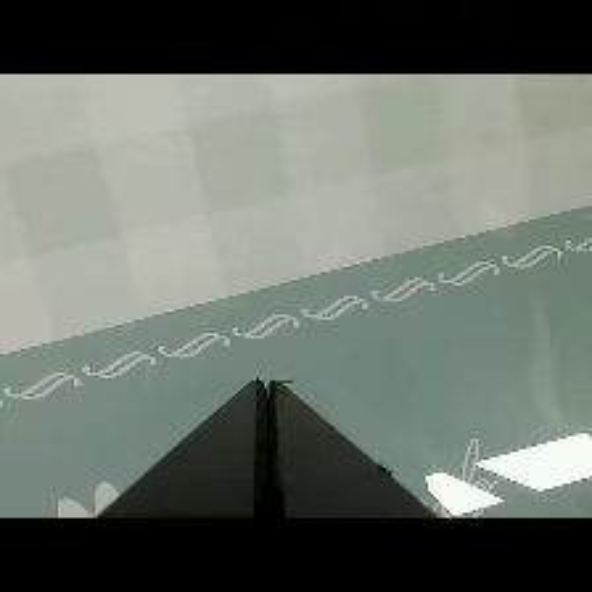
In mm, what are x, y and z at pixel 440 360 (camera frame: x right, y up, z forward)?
(84, -28, 325)

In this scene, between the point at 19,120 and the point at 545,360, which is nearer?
the point at 19,120

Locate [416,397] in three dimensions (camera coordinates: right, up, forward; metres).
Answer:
(0.072, -0.047, 0.326)

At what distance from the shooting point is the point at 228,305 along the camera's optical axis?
299 mm

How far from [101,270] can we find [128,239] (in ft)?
0.06

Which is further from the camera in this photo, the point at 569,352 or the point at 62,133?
the point at 569,352

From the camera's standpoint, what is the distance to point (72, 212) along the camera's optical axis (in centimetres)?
27.7

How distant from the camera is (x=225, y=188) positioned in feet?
0.94

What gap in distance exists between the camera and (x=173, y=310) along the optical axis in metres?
0.29

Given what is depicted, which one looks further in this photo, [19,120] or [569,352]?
[569,352]

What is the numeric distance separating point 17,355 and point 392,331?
0.18 meters

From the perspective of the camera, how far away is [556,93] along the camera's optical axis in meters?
0.31

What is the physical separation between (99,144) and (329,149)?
0.10 m

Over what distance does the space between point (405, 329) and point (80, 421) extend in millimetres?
163

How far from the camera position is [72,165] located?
0.27m

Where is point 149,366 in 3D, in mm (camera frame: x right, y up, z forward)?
(-59, -28, 297)

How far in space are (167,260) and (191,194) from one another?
0.03 meters

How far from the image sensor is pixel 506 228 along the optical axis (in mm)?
319

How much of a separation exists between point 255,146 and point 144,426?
0.14 metres

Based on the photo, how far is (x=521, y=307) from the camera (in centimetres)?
32.9

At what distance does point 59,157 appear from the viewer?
0.27 meters
